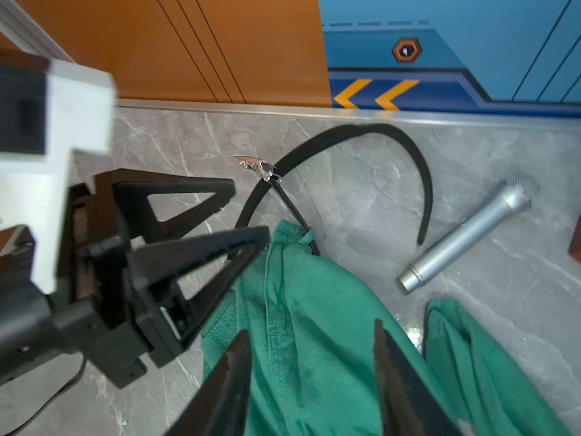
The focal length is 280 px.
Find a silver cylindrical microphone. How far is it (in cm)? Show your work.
Location: (515, 193)
Opposite edges: (396, 282), (535, 179)
Apparent size = √((535 − 396)² + (282 − 179)²) = 173 px
Real size ≈ 23.4 cm
Depth = focal length × real size ÷ apparent size = 280 × 23.4 ÷ 173 = 37.9 cm
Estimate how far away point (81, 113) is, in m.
0.107
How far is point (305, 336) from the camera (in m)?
0.307
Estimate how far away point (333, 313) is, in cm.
31.4
